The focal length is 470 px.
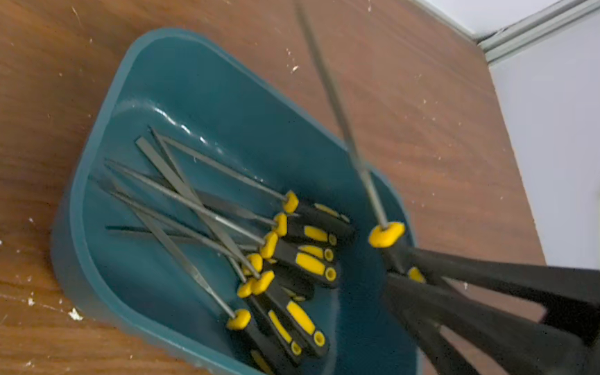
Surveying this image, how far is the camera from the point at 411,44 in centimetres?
64.7

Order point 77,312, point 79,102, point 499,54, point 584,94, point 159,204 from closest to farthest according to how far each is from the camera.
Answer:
point 77,312
point 79,102
point 159,204
point 584,94
point 499,54

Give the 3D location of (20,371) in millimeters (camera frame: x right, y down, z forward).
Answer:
(-135, 86, 208)

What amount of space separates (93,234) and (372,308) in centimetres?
20.3

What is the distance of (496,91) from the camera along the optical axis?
818 mm

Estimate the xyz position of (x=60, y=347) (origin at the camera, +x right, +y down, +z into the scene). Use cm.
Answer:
(-12.4, 7.9, 22.5)

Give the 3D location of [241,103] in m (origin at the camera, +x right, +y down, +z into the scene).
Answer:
(-0.041, -0.053, 0.318)

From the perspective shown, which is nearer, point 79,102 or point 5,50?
point 5,50

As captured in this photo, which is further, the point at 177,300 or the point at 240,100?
the point at 240,100

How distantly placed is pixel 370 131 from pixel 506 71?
0.403 metres

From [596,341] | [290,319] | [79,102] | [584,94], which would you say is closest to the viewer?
[596,341]

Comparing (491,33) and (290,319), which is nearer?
(290,319)

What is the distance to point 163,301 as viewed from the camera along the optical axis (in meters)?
0.274

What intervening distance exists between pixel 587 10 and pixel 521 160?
0.212 metres

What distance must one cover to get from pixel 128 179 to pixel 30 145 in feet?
0.208

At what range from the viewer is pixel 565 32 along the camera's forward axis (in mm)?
781

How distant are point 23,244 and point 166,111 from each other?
0.424 ft

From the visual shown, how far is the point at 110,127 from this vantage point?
277 mm

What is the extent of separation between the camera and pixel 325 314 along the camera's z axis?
36.6 cm

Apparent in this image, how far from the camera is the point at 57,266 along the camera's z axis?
213 mm

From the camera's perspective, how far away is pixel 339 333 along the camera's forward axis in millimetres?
365

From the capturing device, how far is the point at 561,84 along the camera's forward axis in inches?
30.40

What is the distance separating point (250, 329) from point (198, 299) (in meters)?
0.037
